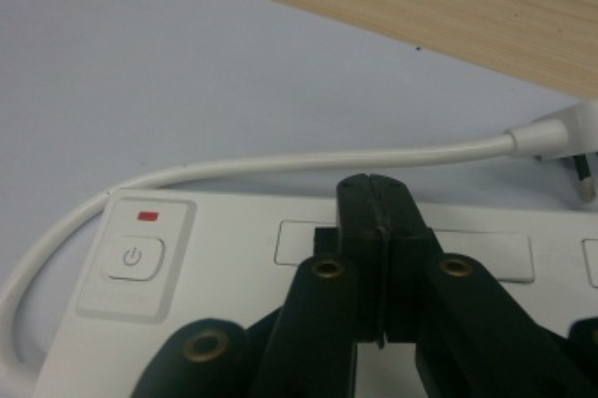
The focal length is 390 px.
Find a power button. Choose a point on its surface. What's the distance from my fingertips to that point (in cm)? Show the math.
Where the fingertips would meet: pixel (364, 207), depth ≈ 11.2 cm
Power button: pixel (135, 252), depth ≈ 11.9 cm
Ahead = object depth − fingertip depth = 11.9 − 11.2 = 0.7 cm
Right of the fingertips ≈ -7.0 cm
Down from the fingertips ≈ 1.4 cm
Distance = √(ahead² + right² + down²) = √(0.7² + (-7.0)² + 1.4²) = 7.2 cm
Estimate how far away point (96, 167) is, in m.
0.169
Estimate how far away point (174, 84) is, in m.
0.187
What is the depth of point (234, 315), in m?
0.108
